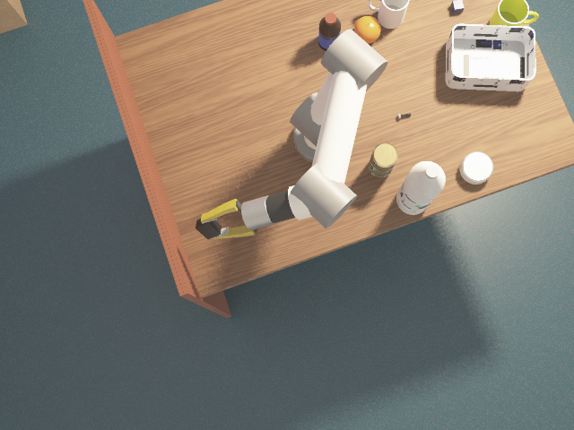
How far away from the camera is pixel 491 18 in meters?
2.07

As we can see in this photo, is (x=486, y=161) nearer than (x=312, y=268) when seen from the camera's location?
Yes

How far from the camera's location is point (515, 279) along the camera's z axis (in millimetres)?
2783

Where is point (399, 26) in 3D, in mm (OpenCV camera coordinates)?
(318, -534, 2085)

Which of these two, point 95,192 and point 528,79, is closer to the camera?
point 528,79

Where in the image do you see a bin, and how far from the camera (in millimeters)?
(490,57), 2060 millimeters

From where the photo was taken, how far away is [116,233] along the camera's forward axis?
112.07 inches

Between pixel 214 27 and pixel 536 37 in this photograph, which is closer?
pixel 214 27

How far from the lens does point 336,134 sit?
1645 mm

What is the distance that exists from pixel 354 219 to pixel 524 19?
0.71m

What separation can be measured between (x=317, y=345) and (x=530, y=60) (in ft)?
4.26

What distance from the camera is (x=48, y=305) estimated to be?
280.1 centimetres

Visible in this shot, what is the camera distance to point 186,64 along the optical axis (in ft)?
6.82

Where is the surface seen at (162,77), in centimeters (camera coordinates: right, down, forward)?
(-34.9, -38.7, 207.2)

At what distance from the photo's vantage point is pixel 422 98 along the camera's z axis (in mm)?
2045

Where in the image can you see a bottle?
[421, 187]

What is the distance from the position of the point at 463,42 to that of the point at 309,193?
76.0cm

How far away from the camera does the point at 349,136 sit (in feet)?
5.43

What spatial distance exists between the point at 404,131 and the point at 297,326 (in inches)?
40.29
